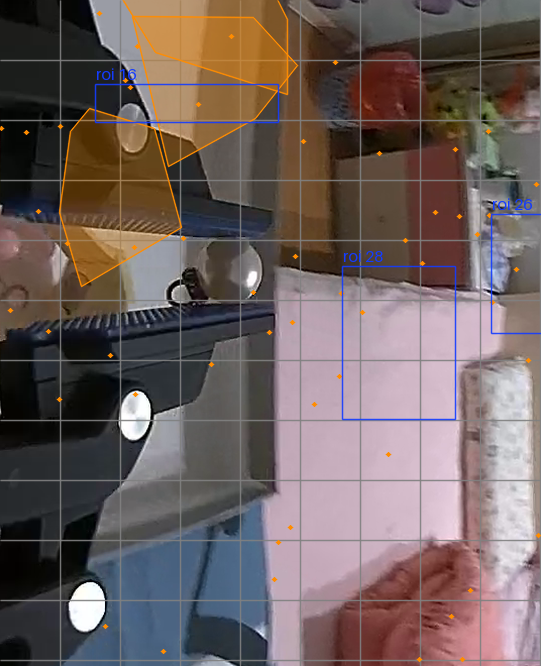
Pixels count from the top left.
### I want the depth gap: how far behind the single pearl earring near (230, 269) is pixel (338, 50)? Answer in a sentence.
The extra depth of pixel (338, 50) over the single pearl earring near (230, 269) is 6.1 feet.

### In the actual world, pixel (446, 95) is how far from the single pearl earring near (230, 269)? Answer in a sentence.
Measured point to point, pixel (446, 95) and the single pearl earring near (230, 269) are 6.6 feet apart.

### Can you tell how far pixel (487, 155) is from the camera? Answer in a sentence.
Seen from the camera, pixel (487, 155) lies at a depth of 6.0 feet.

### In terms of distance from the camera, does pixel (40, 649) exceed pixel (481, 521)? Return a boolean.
False

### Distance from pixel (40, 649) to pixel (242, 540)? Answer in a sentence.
Pixel (40, 649) lies at a distance from pixel (242, 540) of about 0.8 feet.

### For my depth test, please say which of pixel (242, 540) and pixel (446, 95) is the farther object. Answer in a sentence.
Given pixel (242, 540) and pixel (446, 95), the farther one from the lens is pixel (446, 95).

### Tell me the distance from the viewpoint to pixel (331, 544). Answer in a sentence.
In this image, the depth of pixel (331, 544) is roughly 3.4 feet.

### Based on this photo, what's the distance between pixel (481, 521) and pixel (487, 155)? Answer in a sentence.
The direct distance between pixel (481, 521) and pixel (487, 155) works out to 3.7 feet.

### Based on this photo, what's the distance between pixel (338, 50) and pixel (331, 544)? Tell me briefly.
Straight-line distance, pixel (338, 50) to pixel (331, 544): 5.4 feet.

